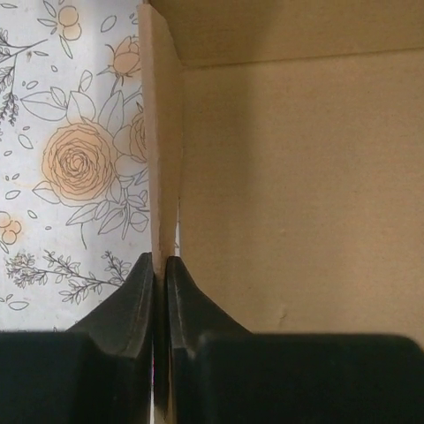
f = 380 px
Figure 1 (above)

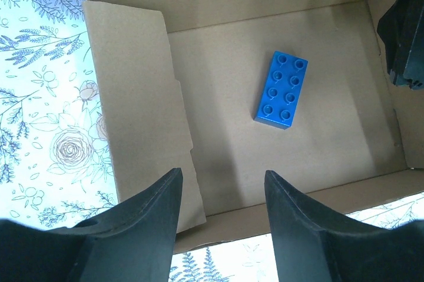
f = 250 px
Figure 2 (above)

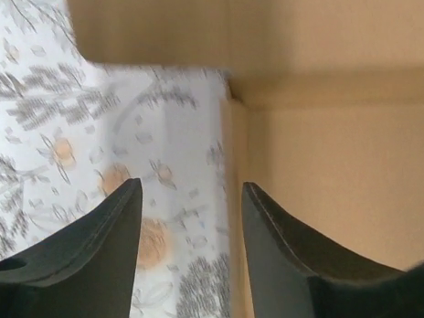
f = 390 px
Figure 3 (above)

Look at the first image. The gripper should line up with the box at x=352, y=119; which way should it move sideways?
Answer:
Right.
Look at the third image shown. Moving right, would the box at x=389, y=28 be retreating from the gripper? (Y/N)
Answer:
Y.
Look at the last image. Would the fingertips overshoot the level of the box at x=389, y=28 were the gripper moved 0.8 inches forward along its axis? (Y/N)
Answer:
N.
